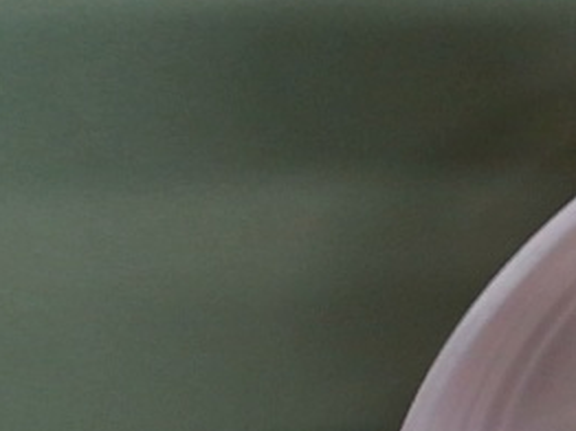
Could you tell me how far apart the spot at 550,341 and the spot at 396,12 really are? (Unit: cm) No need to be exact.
Around 6 cm, point to point.
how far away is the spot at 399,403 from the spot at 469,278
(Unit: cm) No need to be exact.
About 3 cm apart.
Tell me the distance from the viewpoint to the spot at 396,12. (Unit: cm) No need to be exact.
It's about 14 cm away.
